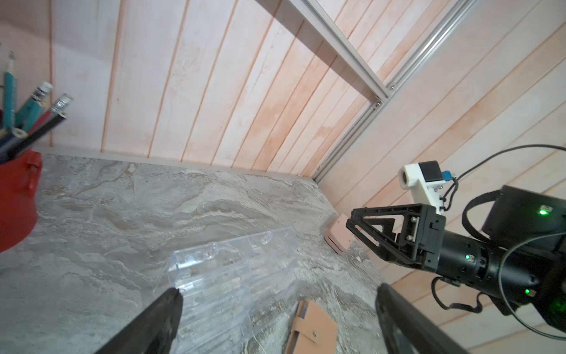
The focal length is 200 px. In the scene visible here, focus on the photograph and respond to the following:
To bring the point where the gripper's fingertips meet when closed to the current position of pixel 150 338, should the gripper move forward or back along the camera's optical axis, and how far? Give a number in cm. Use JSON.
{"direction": "back", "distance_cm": 2.3}

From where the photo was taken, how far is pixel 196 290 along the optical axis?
289 mm

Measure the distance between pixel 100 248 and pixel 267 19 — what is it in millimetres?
438

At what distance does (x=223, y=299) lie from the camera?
11.83 inches

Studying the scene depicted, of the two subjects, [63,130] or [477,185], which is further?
[477,185]

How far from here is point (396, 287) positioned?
2.106 feet

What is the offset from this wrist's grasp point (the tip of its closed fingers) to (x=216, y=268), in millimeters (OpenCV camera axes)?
(-101, 84, 233)

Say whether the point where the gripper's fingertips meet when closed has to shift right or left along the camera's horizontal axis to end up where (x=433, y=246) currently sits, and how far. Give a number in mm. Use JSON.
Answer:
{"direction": "right", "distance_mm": 167}

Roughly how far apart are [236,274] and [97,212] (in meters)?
0.224

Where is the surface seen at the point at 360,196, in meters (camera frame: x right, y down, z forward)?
(0.310, 0.054, 0.744)

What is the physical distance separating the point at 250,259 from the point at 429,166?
1.055ft

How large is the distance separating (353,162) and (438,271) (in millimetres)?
576

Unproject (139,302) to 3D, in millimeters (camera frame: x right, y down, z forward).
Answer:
(-170, 139, 244)

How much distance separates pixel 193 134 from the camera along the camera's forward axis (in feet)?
1.486

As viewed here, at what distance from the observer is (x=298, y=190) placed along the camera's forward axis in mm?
661

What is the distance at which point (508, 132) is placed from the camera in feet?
1.656

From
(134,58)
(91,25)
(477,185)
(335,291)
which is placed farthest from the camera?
(477,185)

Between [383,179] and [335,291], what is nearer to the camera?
[335,291]

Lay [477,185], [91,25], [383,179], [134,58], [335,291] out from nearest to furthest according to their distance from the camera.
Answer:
[91,25]
[134,58]
[335,291]
[477,185]
[383,179]

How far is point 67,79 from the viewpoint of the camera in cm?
29.3

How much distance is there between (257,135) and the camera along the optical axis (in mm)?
550

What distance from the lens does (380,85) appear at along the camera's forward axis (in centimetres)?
59.1

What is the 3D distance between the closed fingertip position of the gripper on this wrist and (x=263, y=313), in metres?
0.272

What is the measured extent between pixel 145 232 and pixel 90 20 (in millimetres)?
283

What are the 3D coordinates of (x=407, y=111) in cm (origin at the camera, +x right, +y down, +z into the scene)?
(42.8, -21.7, 65.4)

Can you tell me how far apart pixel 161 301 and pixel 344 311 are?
0.441m

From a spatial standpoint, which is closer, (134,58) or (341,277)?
(134,58)
